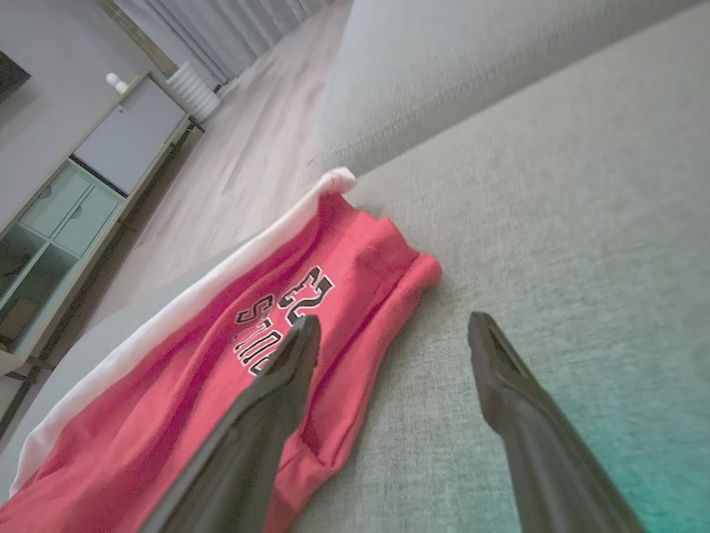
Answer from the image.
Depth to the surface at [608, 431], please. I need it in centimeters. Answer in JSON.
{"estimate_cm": 9}
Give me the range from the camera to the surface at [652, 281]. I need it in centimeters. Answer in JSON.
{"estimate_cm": 10}
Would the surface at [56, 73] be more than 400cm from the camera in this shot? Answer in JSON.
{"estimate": false}
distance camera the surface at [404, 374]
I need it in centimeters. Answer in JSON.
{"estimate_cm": 14}
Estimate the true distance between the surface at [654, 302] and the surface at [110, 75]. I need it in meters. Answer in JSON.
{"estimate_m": 3.29}
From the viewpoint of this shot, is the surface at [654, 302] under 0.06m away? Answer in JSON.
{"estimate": false}
